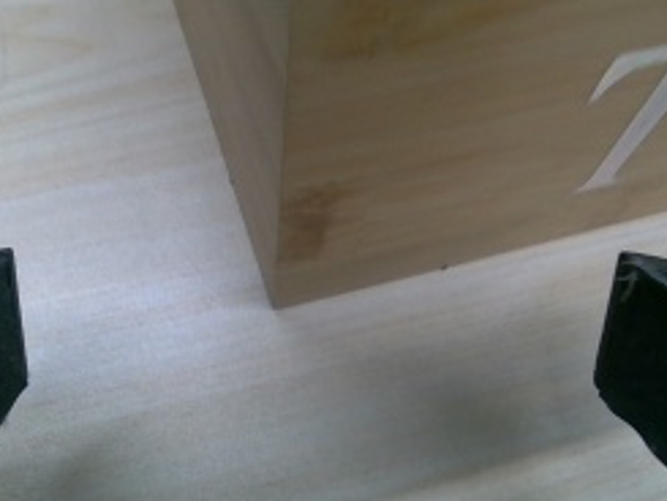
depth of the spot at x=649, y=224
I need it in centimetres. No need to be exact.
14 centimeters
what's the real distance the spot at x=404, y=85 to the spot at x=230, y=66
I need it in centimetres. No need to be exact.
4 centimeters
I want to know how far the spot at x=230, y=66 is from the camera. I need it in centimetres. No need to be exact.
10 centimeters
